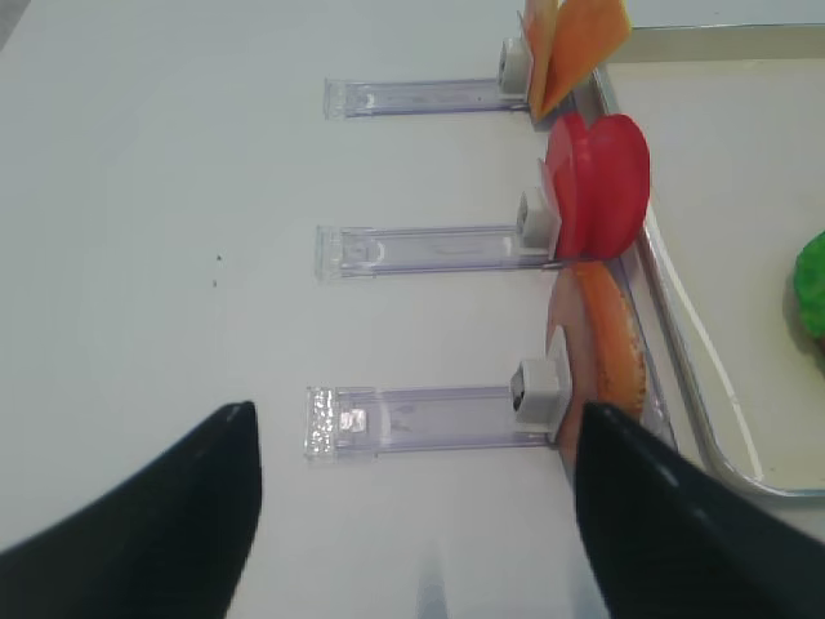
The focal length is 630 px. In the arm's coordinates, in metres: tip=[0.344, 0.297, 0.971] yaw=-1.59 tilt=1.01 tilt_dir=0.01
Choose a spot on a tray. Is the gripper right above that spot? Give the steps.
Tray: pixel (726, 99)
Where the gripper would land: (437, 608)
Offset right in the image ≈ 0.226 m
Offset up in the image ≈ 0.334 m
Image right, in the arm's axes = (cos(yaw), sin(yaw)) = (cos(-1.59), sin(-1.59)) = (-0.019, -1.000)
Image up, in the arm's axes = (-sin(yaw), cos(yaw)) = (1.000, -0.019)
Move = offset right · image right + offset up · image up = 0.226 · (-0.019, -1.000) + 0.334 · (1.000, -0.019) = (0.330, -0.232) m
New position = tip + move = (0.344, 0.297) + (0.330, -0.232) = (0.674, 0.065) m
Distance to move = √(0.330² + (-0.232)²) = 0.403 m
Lined up (within 0.02 m)? 0.403 ≥ 0.02, so no
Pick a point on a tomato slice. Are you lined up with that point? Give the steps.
Tomato slice: pixel (620, 154)
Where the gripper would land: (437, 608)
Offset right in the image ≈ 0.105 m
Offset up in the image ≈ 0.200 m
Image right, in the arm's axes = (cos(yaw), sin(yaw)) = (cos(-1.59), sin(-1.59)) = (-0.019, -1.000)
Image up, in the arm's axes = (-sin(yaw), cos(yaw)) = (1.000, -0.019)
Move = offset right · image right + offset up · image up = 0.105 · (-0.019, -1.000) + 0.200 · (1.000, -0.019) = (0.198, -0.109) m
New position = tip + move = (0.344, 0.297) + (0.198, -0.109) = (0.542, 0.188) m
Distance to move = √(0.198² + (-0.109)²) = 0.226 m
Lined up (within 0.02 m)? 0.226 ≥ 0.02, so no
